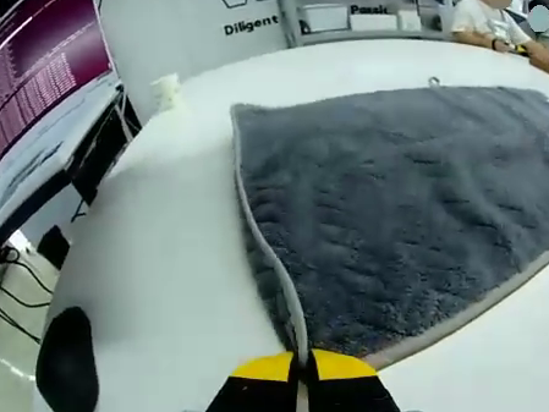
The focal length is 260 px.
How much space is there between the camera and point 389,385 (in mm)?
94

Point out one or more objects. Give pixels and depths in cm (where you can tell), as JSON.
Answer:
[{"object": "grey towel", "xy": [420, 209], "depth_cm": 15.7}, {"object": "monitor", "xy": [22, 67]}, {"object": "white table", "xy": [168, 276], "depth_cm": 18.6}]

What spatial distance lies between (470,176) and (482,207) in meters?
0.037

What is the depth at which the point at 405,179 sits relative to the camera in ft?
0.591

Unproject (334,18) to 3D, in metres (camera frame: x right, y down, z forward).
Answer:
(0.475, -1.719, 1.856)

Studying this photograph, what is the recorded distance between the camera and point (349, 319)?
0.377 feet

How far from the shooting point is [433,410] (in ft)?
0.252

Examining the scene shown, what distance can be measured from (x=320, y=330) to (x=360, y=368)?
0.117ft

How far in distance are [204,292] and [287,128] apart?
0.626 feet

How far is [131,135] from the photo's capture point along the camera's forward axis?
2.305 metres

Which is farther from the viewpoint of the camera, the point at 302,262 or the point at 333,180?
the point at 333,180

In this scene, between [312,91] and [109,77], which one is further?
[312,91]

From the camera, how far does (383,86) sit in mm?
387

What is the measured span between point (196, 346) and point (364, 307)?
0.103 m

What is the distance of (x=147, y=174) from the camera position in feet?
1.111

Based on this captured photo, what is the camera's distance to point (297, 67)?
598 millimetres

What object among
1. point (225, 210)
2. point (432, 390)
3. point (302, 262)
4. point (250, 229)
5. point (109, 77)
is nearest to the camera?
point (432, 390)

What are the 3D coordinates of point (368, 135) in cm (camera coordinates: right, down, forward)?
(9.0, -7.1, 23.6)
